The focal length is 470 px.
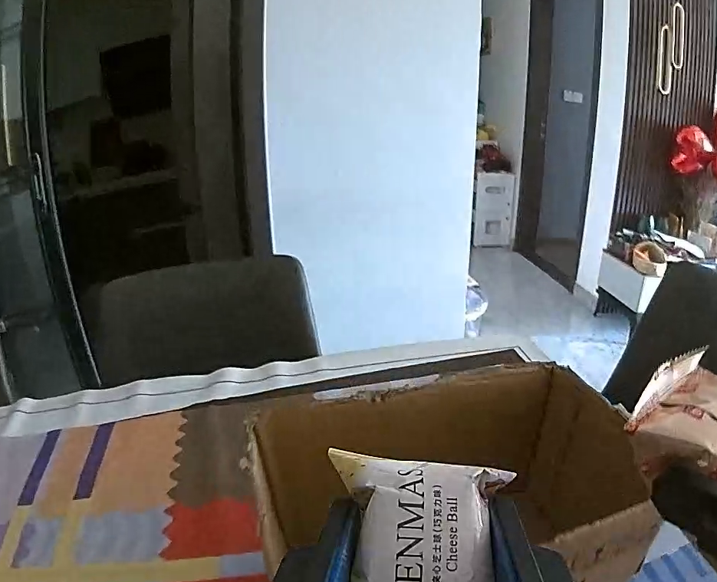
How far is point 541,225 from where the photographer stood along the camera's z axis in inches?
138.94

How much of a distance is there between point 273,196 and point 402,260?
436mm

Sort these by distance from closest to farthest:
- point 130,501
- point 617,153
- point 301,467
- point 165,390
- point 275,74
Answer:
1. point 301,467
2. point 130,501
3. point 165,390
4. point 275,74
5. point 617,153

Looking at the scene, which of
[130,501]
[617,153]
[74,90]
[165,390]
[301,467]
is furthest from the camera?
[74,90]

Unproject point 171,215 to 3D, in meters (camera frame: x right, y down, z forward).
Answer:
(-1.312, -0.576, 3.122)

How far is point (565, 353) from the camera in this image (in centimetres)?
208.3

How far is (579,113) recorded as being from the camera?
292.1 centimetres

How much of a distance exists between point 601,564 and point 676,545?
191 millimetres

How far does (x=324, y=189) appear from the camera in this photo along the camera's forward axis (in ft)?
4.340

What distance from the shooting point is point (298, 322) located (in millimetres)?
752

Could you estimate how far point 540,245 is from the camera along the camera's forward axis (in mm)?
3556

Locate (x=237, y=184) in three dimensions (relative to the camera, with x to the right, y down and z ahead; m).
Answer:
(-0.367, -0.330, 1.375)

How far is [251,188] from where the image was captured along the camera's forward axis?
128.7 cm

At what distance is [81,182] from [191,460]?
3483mm

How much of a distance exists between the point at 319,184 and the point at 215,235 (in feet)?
1.426

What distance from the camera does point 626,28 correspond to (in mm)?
1906

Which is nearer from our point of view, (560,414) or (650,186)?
(560,414)

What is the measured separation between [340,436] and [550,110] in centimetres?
357.4

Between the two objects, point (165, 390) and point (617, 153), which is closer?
point (165, 390)

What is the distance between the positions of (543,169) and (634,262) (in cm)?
155.1

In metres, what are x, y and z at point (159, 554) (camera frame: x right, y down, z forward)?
(-0.188, 0.221, 0.346)

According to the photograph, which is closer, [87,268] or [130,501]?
[130,501]

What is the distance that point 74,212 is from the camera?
3.000 m
